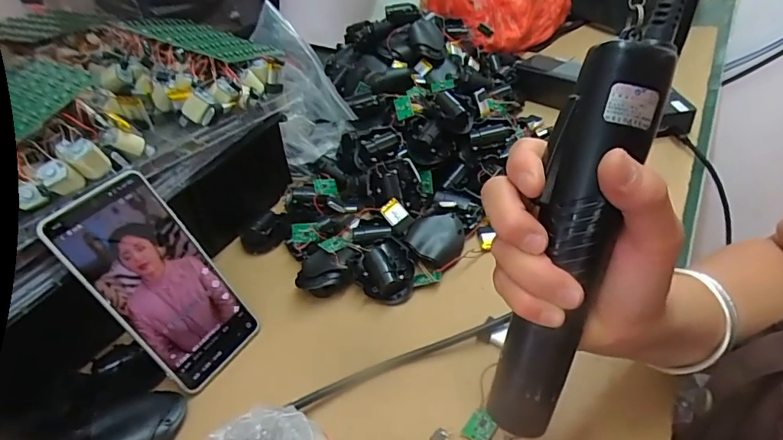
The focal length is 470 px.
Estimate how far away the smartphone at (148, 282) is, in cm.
35.6
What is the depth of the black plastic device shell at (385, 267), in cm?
42.0
